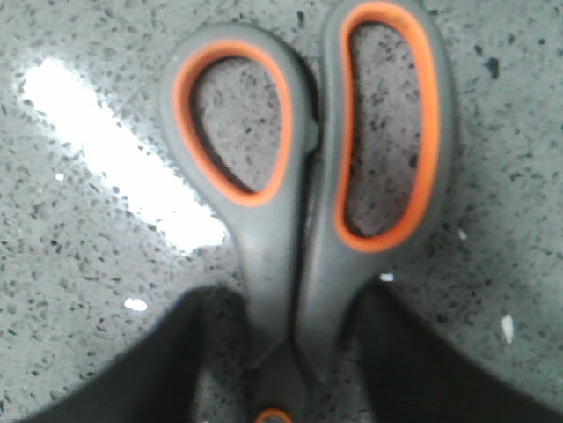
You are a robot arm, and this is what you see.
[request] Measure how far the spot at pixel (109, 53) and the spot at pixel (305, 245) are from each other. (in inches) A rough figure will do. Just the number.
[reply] 3
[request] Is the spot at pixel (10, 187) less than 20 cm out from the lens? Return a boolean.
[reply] True
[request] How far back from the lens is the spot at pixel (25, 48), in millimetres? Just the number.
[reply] 124
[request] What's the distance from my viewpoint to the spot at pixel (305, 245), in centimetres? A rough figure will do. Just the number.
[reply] 12
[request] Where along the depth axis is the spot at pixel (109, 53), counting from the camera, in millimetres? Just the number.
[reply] 123
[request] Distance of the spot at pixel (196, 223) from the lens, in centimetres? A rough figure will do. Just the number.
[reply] 13
